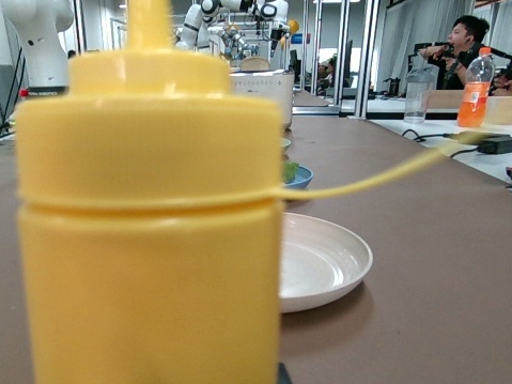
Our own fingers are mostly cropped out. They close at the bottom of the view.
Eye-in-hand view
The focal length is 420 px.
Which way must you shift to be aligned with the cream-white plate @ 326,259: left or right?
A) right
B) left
A
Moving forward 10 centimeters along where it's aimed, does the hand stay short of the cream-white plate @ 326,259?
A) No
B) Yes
B
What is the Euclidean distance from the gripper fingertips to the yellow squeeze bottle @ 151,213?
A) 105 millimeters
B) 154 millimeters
A
